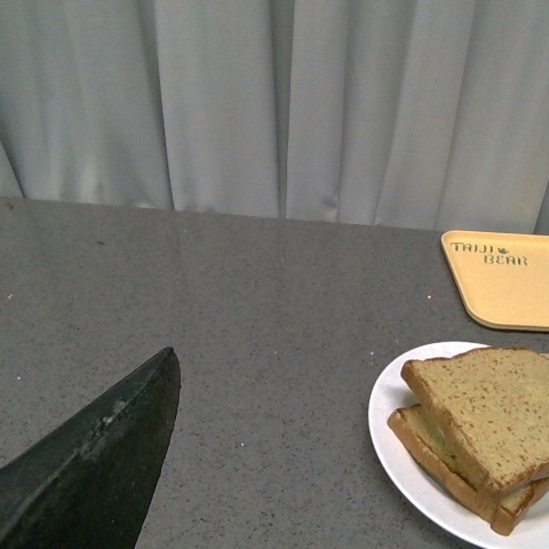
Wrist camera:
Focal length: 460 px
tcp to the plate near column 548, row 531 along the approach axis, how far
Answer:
Only counting the approach direction, the plate near column 548, row 531 is forward of the fingertip plane by 10.5 cm.
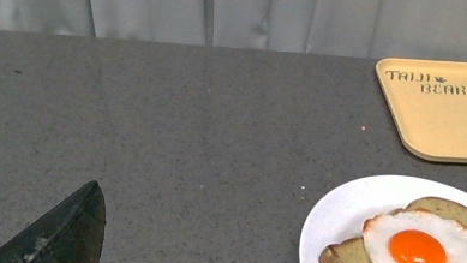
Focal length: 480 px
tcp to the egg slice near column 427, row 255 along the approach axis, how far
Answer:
Only counting the approach direction, the egg slice near column 427, row 255 is forward of the fingertip plane by 17.8 cm.
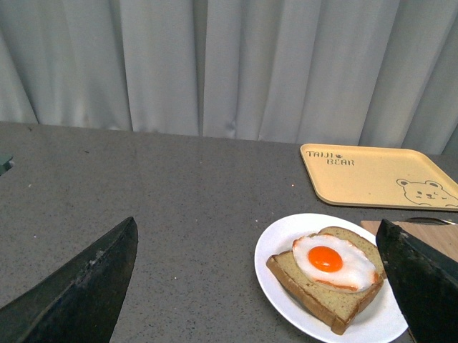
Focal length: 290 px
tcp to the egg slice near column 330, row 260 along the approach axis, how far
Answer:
Only counting the approach direction, the egg slice near column 330, row 260 is forward of the fingertip plane by 17.8 cm.
